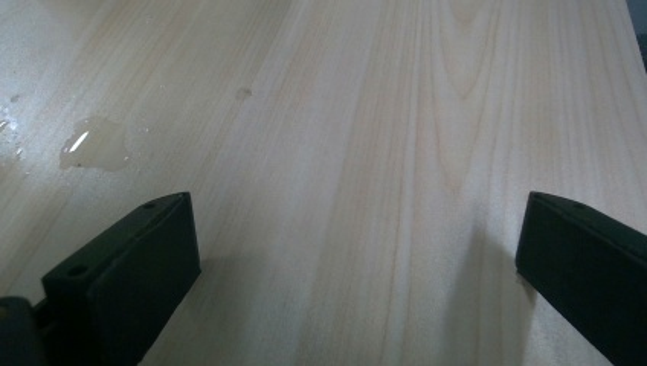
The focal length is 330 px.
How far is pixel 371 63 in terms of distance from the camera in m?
0.13

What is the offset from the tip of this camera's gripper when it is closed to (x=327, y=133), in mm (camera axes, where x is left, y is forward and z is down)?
(9, 4, -24)

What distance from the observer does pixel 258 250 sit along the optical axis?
9.7 cm

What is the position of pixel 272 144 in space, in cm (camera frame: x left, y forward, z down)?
(1.7, 11.4, -1.3)

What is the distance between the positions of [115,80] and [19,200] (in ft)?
0.18

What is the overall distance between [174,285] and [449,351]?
0.230 ft

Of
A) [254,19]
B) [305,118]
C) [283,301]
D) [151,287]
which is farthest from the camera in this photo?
[254,19]

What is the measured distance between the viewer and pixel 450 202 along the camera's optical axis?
0.10 metres

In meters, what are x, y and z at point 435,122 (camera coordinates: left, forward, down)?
(-0.041, 0.119, -0.022)

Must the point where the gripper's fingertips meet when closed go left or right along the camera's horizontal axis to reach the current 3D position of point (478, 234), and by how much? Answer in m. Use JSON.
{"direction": "right", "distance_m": 0.037}

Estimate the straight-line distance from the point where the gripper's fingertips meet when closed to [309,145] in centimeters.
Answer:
2.5

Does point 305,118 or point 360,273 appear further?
point 305,118

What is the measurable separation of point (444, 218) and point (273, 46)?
0.10m

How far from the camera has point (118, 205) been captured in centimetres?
10.4

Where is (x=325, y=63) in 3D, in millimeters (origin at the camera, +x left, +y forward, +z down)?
(-2, 132, -48)

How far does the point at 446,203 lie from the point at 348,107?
0.160 ft

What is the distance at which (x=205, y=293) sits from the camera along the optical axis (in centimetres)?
9.2

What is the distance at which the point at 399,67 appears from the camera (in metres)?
0.13

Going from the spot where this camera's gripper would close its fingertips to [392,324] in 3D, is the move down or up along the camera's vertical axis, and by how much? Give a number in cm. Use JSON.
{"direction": "down", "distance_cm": 3.1}

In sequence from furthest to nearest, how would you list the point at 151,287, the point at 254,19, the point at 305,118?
the point at 254,19, the point at 305,118, the point at 151,287

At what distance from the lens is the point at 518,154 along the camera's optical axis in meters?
0.11

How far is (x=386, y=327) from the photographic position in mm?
88

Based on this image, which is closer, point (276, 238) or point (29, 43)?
point (276, 238)

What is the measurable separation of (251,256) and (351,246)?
0.03 m

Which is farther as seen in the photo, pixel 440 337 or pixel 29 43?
pixel 29 43

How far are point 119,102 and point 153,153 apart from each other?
0.093ft

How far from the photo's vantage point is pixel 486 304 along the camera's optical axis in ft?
0.30
